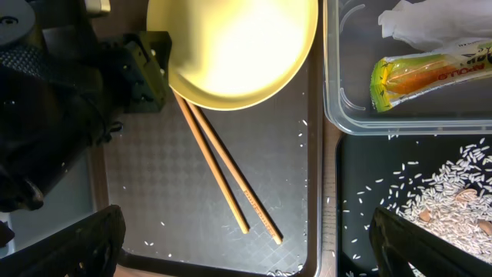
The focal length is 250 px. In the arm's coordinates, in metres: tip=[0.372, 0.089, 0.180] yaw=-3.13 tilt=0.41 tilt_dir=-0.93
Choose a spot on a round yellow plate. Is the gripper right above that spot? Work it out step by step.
Round yellow plate: pixel (241, 39)
Spot straight below the gripper: (287, 152)
Gap right in the image: about -0.050 m
Gap up in the image: about 0.123 m
Image right, in the arm's axes = (cos(yaw), sin(yaw)) = (cos(-3.13), sin(-3.13)) = (-1.000, -0.012)
Image up, in the arm's axes = (-sin(yaw), cos(yaw)) = (0.012, -1.000)
Move = gap right * image right + gap up * image up = -0.050 * (-1.000, -0.012) + 0.123 * (0.012, -1.000) = (0.051, -0.122) m
Goal = tip + move = (0.372, 0.089) + (0.051, -0.122) = (0.423, -0.033) m
Distance to move = sqrt(0.051^2 + (-0.122)^2) = 0.132 m
Lined up (within 0.02 m)? 0.132 >= 0.02, so no
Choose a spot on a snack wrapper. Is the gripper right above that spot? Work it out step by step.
Snack wrapper: pixel (409, 75)
Spot straight below the gripper: (287, 152)
Gap right in the image: about 0.108 m
Gap up in the image: about 0.077 m
Image right, in the arm's axes = (cos(yaw), sin(yaw)) = (cos(-3.13), sin(-3.13)) = (-1.000, -0.012)
Image up, in the arm's axes = (-sin(yaw), cos(yaw)) = (0.012, -1.000)
Move = gap right * image right + gap up * image up = 0.108 * (-1.000, -0.012) + 0.077 * (0.012, -1.000) = (-0.107, -0.078) m
Goal = tip + move = (0.372, 0.089) + (-0.107, -0.078) = (0.265, 0.011) m
Distance to move = sqrt((-0.107)^2 + (-0.078)^2) = 0.132 m
Lined up (within 0.02 m)? 0.132 >= 0.02, so no
